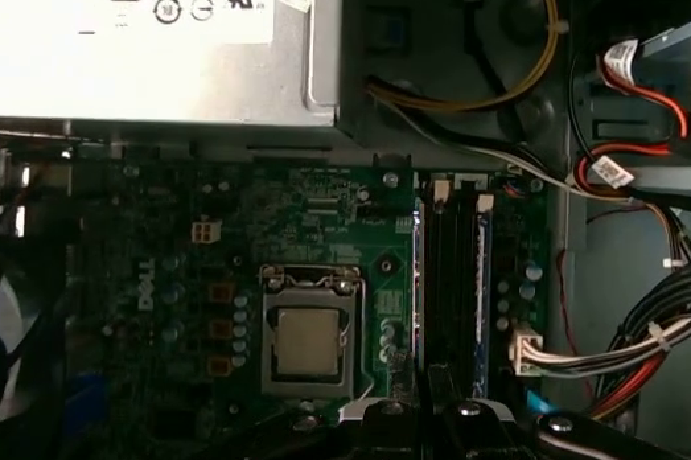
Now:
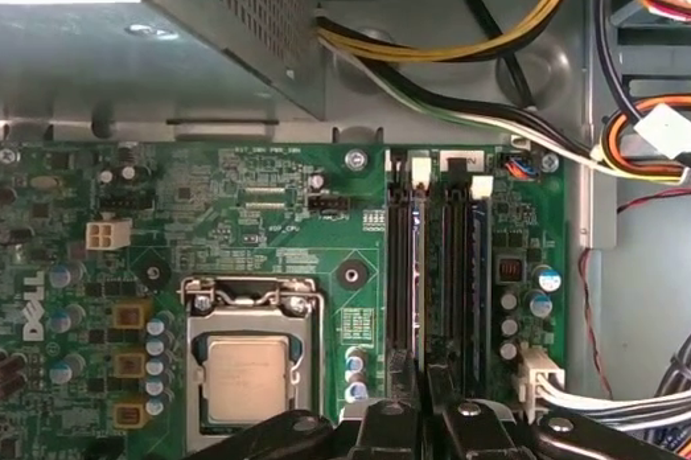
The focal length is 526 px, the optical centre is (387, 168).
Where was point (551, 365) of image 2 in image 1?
[533, 333]
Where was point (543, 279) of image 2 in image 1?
[529, 271]
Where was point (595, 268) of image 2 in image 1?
[569, 264]
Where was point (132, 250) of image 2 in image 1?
[221, 243]
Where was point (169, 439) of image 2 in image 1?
[247, 385]
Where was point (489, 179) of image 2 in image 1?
[491, 197]
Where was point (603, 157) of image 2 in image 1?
[574, 183]
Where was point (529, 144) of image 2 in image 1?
[520, 171]
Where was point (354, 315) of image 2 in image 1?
[388, 295]
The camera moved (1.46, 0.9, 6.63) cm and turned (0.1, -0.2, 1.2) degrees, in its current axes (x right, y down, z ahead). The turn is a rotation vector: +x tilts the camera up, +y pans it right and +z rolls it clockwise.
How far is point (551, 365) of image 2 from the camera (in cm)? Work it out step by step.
Same point in image 1: (533, 333)
Lens distortion: small
Corrected for the turn = (533, 333) rotated by (-0.1, 0.2, -1.2) degrees = (538, 331)
Parallax in y = 331 - 365 = -34 px
Pixels from centre = 331 - 168 = 163 px
Depth = (focal length × move down - pixels from centre × move ahead) / parallax = (526 × 0.9 - 163 × 6.63) / (-34) = (473.4 - 1080.69) / (-34) = -607.29 / (-34) = 17.9 cm
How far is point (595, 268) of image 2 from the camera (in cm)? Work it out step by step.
Same point in image 1: (569, 264)
Lens distortion: small
Corrected for the turn = (569, 264) rotated by (-0.1, 0.2, -1.2) degrees = (573, 261)
Parallax in x = 573 - 595 = -22 px
Pixels from centre = 573 - 387 = 186 px
Depth = (focal length × move right - pixels from centre × move ahead) / parallax = (526 × 1.46 - 186 × 6.63) / (-22) = (767.96 - 1233.18) / (-22) = -465.22 / (-22) = 21.1 cm
